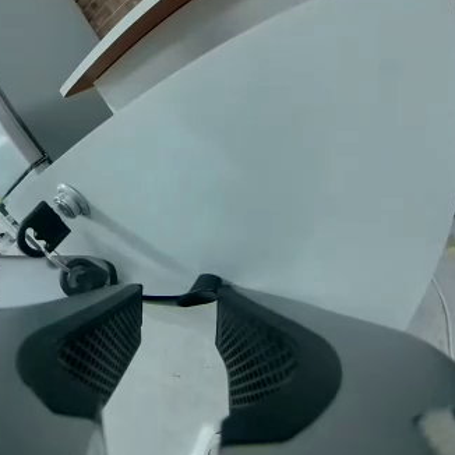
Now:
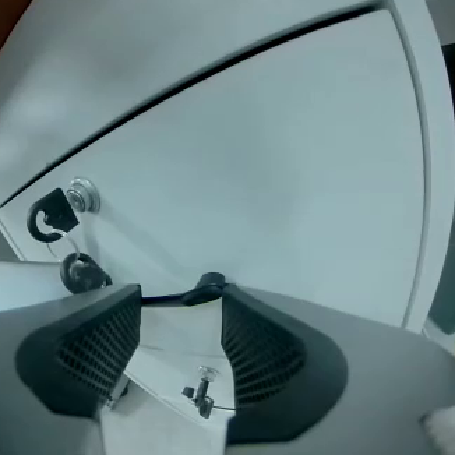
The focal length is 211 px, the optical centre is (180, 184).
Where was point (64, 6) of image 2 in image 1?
[197, 17]
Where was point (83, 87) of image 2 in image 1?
[205, 47]
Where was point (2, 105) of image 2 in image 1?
[153, 54]
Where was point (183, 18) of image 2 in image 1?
[242, 27]
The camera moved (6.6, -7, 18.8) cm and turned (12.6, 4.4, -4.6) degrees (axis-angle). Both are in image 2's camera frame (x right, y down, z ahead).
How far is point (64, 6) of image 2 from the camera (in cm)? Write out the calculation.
Same point in image 1: (197, 17)
Lens distortion: too large to triangulate
Estimated depth: about 6.9 cm
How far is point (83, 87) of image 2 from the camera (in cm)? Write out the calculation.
Same point in image 1: (205, 47)
Lens distortion: too large to triangulate
Estimated depth: about 8.3 cm
